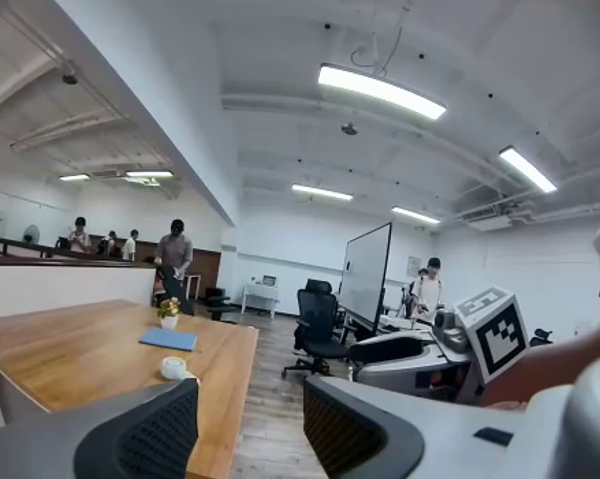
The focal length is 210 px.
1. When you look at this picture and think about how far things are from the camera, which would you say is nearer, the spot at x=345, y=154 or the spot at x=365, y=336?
The spot at x=365, y=336 is closer.
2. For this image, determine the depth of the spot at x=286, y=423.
Around 1.19 meters.
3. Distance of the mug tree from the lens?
I can't tell, because I don't see any mug tree.
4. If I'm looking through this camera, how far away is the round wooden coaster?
I'd need a view that shows the round wooden coaster, and this one doesn't.
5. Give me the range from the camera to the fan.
About 0.41 meters.
